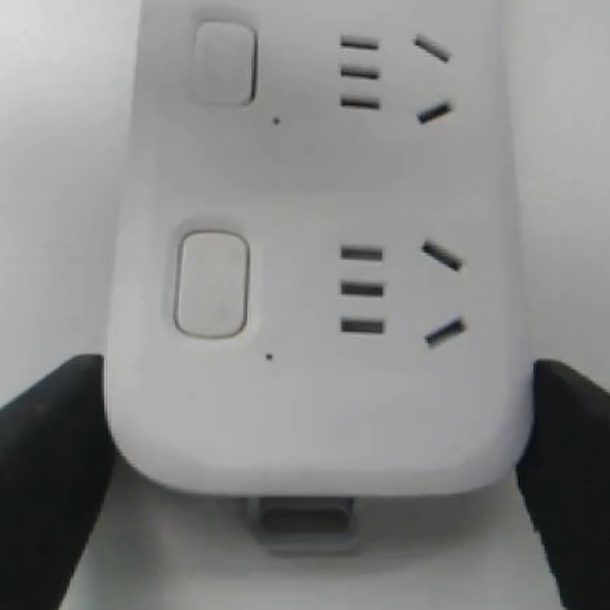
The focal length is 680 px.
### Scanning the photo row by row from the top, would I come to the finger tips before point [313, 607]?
Yes.

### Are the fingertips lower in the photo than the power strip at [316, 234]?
Yes.

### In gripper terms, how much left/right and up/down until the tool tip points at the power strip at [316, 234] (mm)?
1 mm left; 38 mm up.

